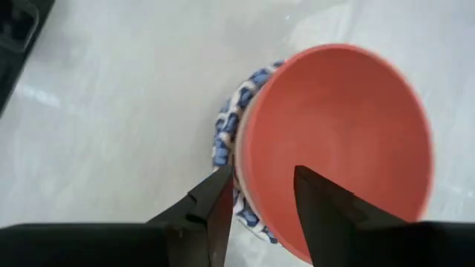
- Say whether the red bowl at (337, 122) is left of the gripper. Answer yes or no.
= No
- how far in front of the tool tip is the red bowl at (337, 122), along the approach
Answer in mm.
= 135
